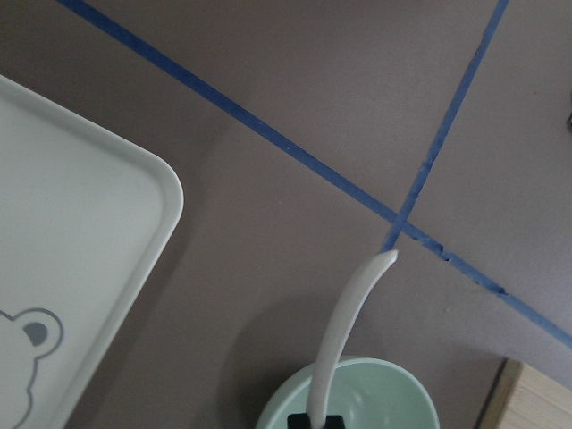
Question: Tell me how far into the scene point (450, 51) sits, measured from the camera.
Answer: Point (450, 51) sits about 36.9 centimeters away.

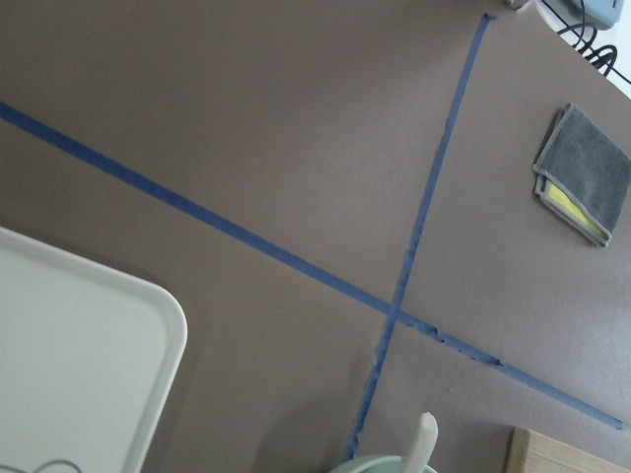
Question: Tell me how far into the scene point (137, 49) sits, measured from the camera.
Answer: Point (137, 49) sits about 33.8 centimeters away.

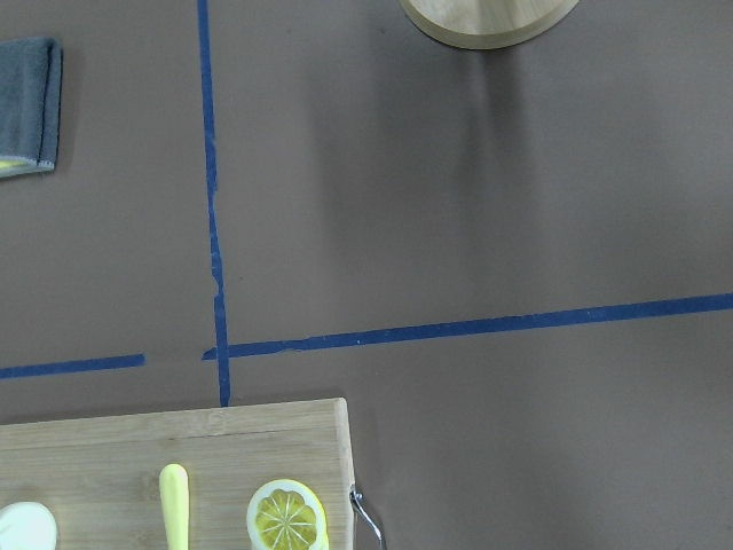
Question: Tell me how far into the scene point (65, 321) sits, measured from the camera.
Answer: Point (65, 321) sits about 46.6 centimeters away.

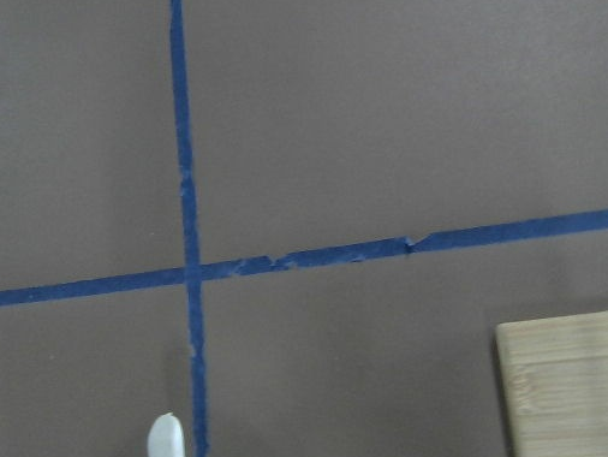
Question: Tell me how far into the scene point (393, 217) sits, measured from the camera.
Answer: Point (393, 217) sits about 31.1 centimeters away.

